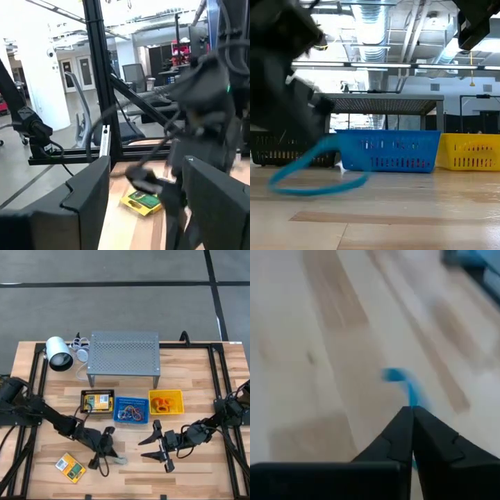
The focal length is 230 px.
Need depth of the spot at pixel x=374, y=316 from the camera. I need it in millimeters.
208mm
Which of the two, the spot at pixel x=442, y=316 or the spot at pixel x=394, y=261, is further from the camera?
The spot at pixel x=394, y=261
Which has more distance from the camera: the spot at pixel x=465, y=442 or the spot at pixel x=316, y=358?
The spot at pixel x=316, y=358
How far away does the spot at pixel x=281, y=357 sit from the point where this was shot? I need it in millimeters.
172mm
